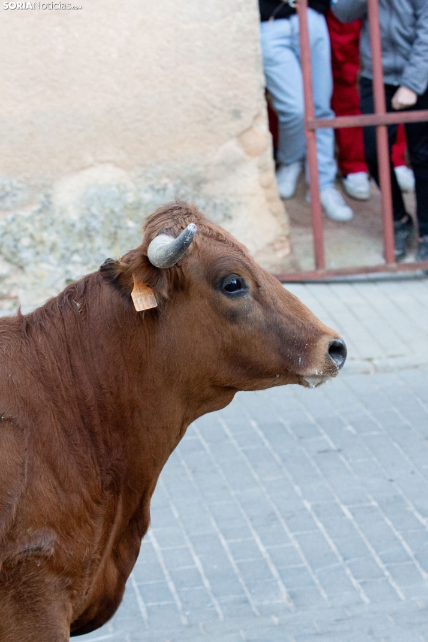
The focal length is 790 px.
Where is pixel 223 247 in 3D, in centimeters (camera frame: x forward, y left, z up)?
(286, -4, 27)

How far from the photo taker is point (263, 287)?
9.48 feet

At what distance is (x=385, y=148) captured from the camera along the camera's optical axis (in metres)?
7.23

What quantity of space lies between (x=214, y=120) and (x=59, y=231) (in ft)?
5.65

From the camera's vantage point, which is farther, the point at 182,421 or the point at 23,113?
the point at 23,113

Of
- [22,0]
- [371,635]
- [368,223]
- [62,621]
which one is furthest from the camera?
[368,223]

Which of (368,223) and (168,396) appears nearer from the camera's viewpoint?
(168,396)

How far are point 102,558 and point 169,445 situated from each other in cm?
46

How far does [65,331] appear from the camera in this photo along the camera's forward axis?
279 centimetres

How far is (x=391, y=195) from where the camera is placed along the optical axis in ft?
25.6

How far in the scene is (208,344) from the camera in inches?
111

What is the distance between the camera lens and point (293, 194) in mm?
8641

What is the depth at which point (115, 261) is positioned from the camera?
9.22 ft

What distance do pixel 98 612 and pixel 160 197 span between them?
15.9 feet

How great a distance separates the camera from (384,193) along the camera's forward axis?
7.33 m

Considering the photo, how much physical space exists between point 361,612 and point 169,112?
188 inches

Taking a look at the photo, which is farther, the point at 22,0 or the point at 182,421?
the point at 22,0

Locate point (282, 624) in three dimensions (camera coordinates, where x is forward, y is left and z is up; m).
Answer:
(3.75, -0.32, -1.44)

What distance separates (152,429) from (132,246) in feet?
14.6

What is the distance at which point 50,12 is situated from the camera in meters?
6.72

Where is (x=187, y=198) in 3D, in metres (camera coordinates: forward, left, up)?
(3.27, 0.11, 0.51)

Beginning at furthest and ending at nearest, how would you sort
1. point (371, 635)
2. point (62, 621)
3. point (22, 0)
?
1. point (22, 0)
2. point (371, 635)
3. point (62, 621)

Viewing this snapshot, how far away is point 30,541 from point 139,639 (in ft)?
4.63
